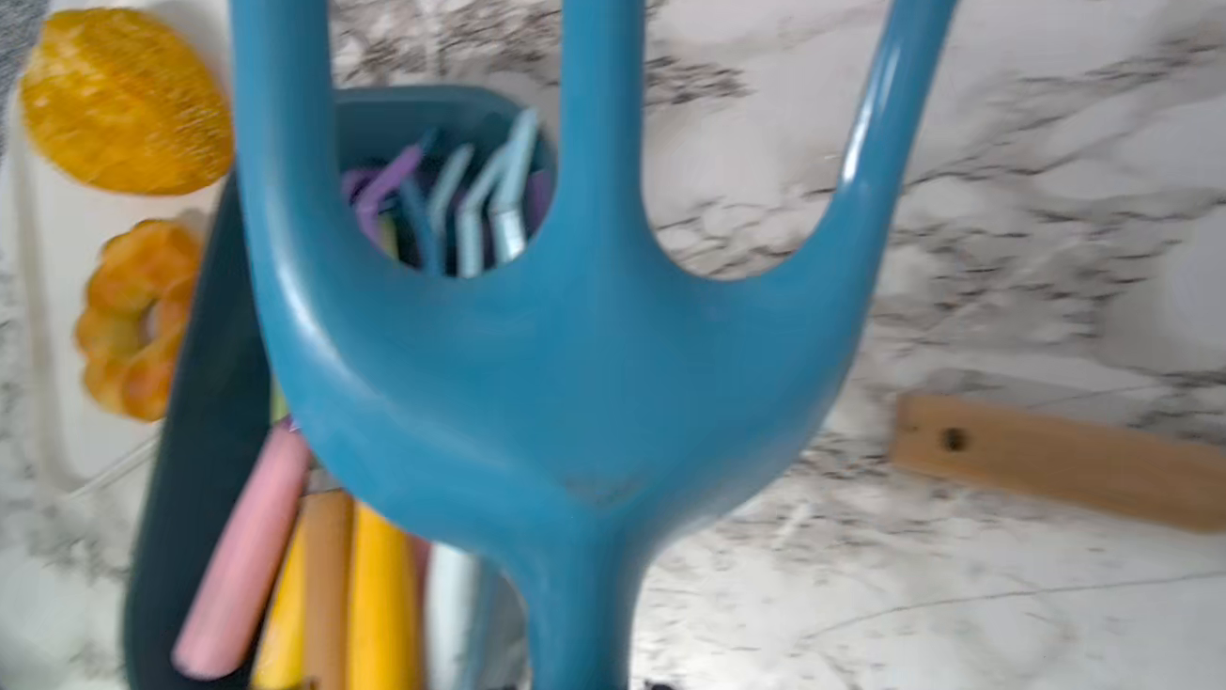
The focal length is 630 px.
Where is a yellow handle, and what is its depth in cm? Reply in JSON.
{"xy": [380, 610], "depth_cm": 22.7}
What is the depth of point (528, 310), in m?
0.073
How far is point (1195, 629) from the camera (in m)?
0.177
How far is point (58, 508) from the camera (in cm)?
38.6
